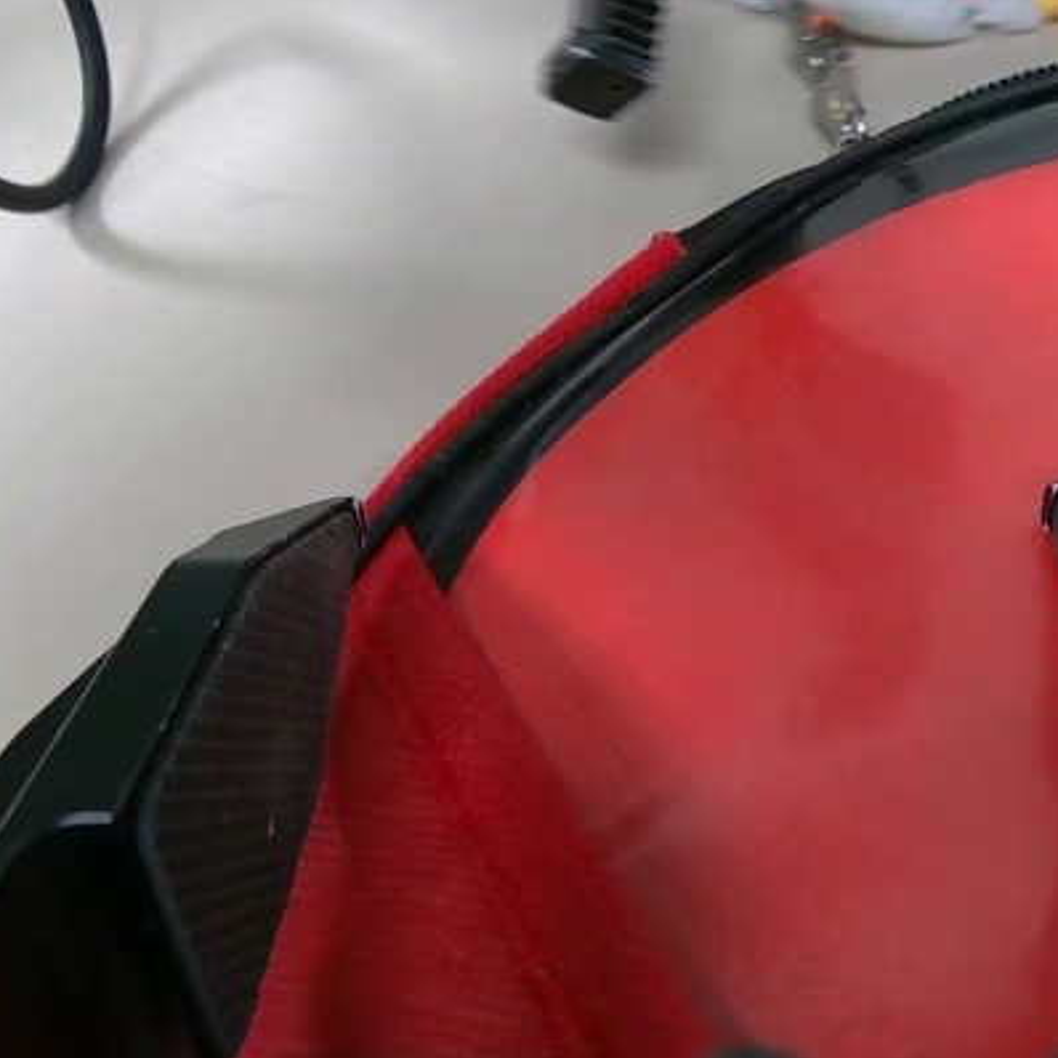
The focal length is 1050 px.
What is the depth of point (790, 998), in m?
0.084
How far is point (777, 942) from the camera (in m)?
0.086
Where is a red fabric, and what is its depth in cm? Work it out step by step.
Pixel: (663, 253)
Opposite edges: (373, 492), (678, 239)
Size in pixels = sqrt((678 - 373)^2 + (492 - 239)^2) = 396 px
Actual size ≈ 4.7 cm
Distance = focal length * actual size / size in pixels = 1050 * 4.7 / 396 = 12.5 cm
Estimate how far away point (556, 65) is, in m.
0.143
